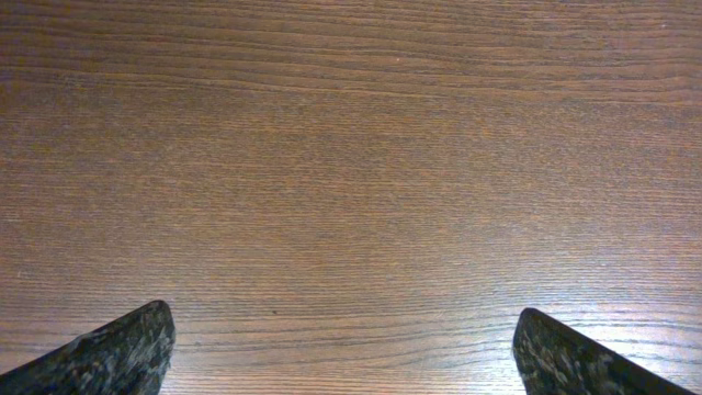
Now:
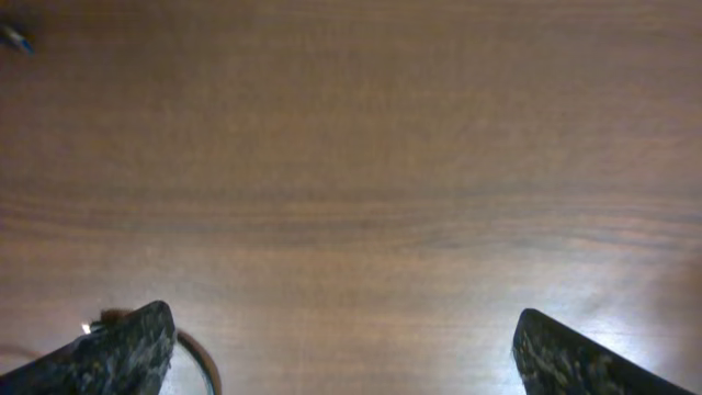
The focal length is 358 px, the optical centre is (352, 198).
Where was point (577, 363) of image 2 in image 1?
on the gripper
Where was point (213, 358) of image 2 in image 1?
out of view
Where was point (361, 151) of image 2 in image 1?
[334, 261]
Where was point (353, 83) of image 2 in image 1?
[324, 183]
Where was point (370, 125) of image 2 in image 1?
[344, 230]
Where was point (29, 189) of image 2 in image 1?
out of view
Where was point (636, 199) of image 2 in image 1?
[650, 309]
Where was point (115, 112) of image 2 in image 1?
[42, 216]
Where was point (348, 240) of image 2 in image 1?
[320, 363]
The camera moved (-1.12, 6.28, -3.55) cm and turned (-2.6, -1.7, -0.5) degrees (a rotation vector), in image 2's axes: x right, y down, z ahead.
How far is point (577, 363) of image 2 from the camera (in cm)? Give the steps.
Match in image 1: it moves with the camera, so can't triangulate
Depth: about 7.2 cm
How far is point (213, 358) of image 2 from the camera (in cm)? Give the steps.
Match in image 1: out of view, so can't triangulate
Depth: about 27.4 cm
